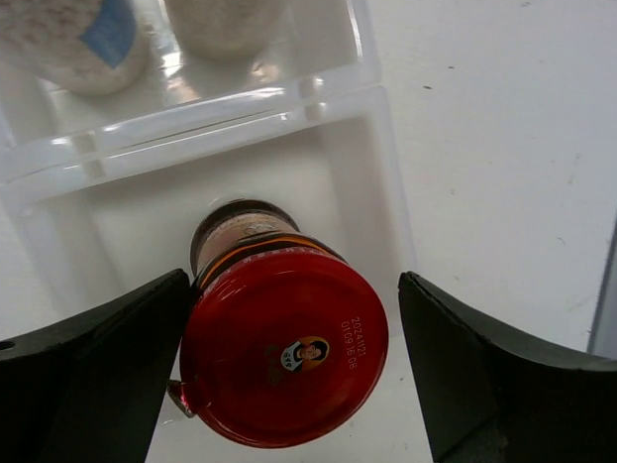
Measure the straight-line distance from the surface at column 541, row 394 to the glossy divider wall located at column 191, row 111. (Unit: cm) A rough figure will do.
Approximately 14 centimeters
Measure the straight-line distance from the surface at column 443, row 437 to the surface at column 0, row 232. (Unit: cm) A rough figure will do.
Approximately 24 centimeters
Measure the straight-line distance from the surface at column 169, row 324 to the surface at column 328, row 53. (Unit: cm) A rough figure will do.
Approximately 14 centimeters
Measure the straight-line distance from the surface at column 341, row 242 to the surface at column 254, row 322. (Unit: cm) A rough figure will do.
Approximately 16 centimeters
How far into the scene is the glossy divider wall located at column 191, row 111, counting from the camera in cm? A rough figure will do.
Approximately 15 centimeters
depth of the surface at column 541, row 394
(Unit: cm) A rough figure will do.
Approximately 6 centimeters
